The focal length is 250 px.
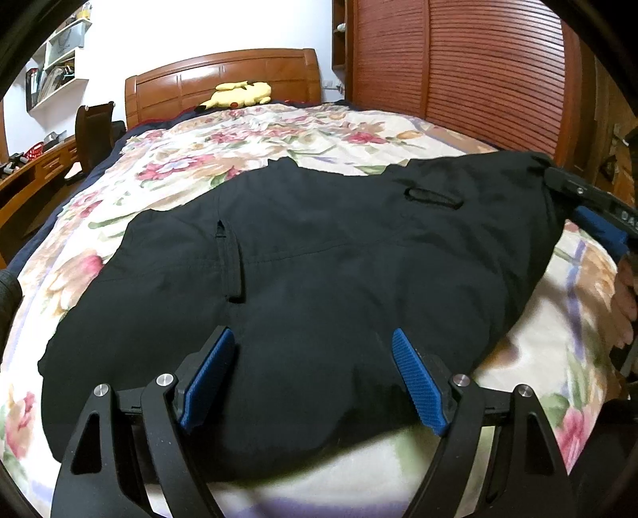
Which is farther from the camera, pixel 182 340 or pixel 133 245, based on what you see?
pixel 133 245

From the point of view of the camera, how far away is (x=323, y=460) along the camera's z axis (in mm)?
94

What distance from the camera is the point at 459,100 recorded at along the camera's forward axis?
2.235ft

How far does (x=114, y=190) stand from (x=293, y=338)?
586mm

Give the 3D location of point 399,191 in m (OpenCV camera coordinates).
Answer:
(0.105, -0.096, 0.278)

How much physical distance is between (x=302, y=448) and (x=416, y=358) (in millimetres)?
65

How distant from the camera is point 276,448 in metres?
0.09

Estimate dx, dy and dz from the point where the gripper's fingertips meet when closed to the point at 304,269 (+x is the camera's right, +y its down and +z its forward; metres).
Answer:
(-0.006, -0.035, 0.049)

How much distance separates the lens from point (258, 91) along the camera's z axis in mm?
1189

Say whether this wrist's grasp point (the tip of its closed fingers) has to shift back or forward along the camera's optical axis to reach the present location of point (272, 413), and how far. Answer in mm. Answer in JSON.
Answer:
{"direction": "back", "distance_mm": 33}

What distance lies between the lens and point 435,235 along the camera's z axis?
200mm

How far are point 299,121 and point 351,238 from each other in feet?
2.94

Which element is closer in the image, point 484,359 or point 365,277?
point 484,359

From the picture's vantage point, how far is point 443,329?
0.439 feet

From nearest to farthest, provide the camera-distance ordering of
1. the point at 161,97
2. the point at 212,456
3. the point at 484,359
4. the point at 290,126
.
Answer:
the point at 212,456 → the point at 484,359 → the point at 290,126 → the point at 161,97

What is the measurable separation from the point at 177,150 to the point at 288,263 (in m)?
0.74

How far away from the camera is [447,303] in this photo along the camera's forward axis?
0.15 meters

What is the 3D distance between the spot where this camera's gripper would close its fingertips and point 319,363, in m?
0.02

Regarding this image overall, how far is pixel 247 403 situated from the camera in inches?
3.91

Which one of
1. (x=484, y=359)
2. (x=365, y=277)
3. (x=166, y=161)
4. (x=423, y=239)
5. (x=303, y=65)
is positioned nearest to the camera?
(x=484, y=359)

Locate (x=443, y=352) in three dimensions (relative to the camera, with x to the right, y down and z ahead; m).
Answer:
(0.074, 0.047, 0.121)

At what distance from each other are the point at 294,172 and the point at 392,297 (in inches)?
8.21

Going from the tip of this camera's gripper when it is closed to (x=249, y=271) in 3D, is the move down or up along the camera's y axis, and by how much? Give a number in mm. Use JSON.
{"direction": "up", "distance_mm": 34}

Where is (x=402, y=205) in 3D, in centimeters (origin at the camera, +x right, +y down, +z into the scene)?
(9.9, -7.1, 25.4)

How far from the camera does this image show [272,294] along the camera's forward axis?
160 millimetres

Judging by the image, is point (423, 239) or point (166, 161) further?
point (166, 161)

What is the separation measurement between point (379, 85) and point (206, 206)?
1342 mm
